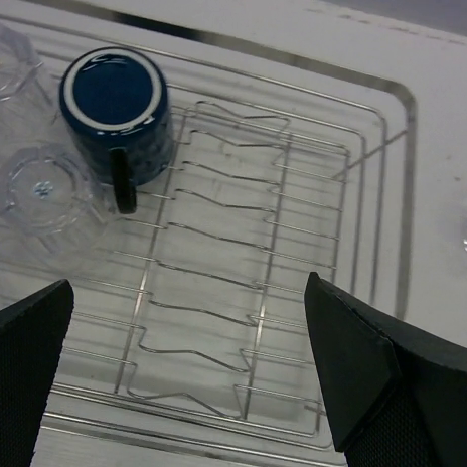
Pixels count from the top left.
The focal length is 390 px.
Input: choose one, left or right: which side of the dark blue mug at column 115, row 103 is the rack at column 188, row 357 on in the picture?
1: left
2: right
Output: 2
Input: If the rack at column 188, row 357 is your reference, is the dark blue mug at column 115, row 103 up or down in this image?
1: down
2: up
Output: 2
Input: Is the 5 inches finger gap too small to fit the dark blue mug at column 115, row 103?
1: Yes
2: No
Output: 2
